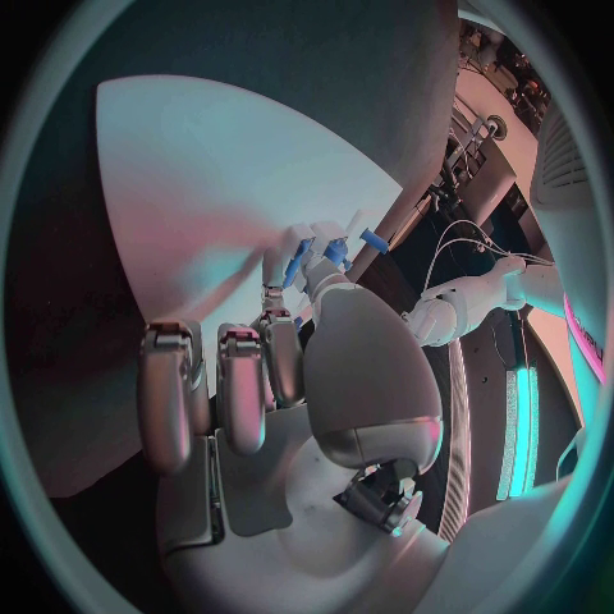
Between pixel column 255, row 280 and pixel column 275, row 118, the more distant from the lens is pixel column 255, row 280.
In this image, the depth of pixel column 294, row 138 is roughly 7.3 cm.
Straight-line distance, pixel column 221, row 169 to pixel column 288, row 163: 3.8 cm.
